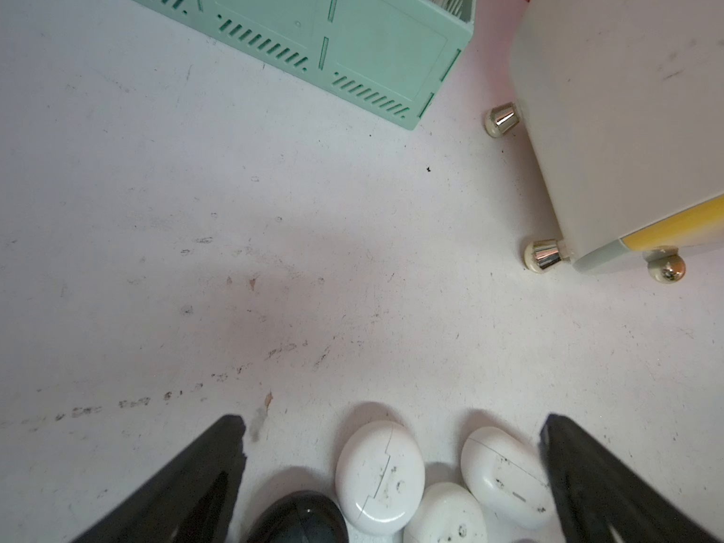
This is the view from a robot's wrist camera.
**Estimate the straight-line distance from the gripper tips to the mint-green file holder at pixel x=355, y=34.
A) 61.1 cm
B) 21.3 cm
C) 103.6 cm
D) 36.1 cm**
B

